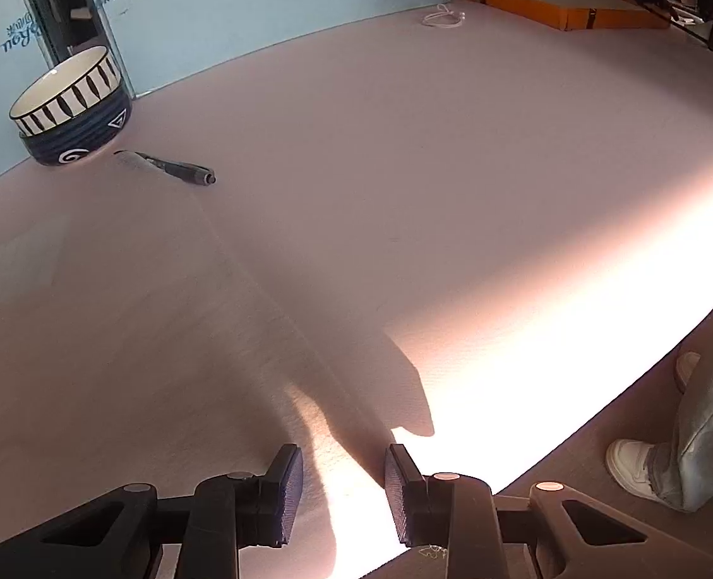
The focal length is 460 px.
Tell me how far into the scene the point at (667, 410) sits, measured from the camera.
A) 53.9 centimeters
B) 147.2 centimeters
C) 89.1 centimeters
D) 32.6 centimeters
C
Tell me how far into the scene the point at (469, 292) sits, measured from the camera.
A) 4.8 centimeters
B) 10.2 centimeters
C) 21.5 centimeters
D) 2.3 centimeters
C
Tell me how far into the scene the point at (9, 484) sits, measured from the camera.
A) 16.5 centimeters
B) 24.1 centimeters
A
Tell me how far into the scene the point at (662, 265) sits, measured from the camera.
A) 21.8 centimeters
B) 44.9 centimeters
A
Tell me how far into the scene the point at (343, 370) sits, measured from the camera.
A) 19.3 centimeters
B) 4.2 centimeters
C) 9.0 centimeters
A
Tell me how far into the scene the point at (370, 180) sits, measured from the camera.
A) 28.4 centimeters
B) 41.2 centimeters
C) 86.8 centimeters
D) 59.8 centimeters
A
